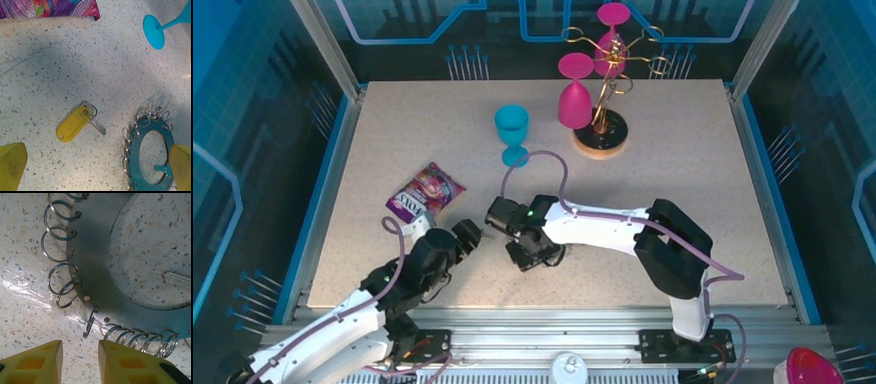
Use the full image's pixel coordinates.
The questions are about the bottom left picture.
Question: Where do I need to move, side to side and up and down, to be pointing at the flat metal strip near (185, 283)? Round it. Use a full sentence.
Answer: The gripper is lined up with the flat metal strip near (185, 283) once it moves 3 inches right and 1 inch up.

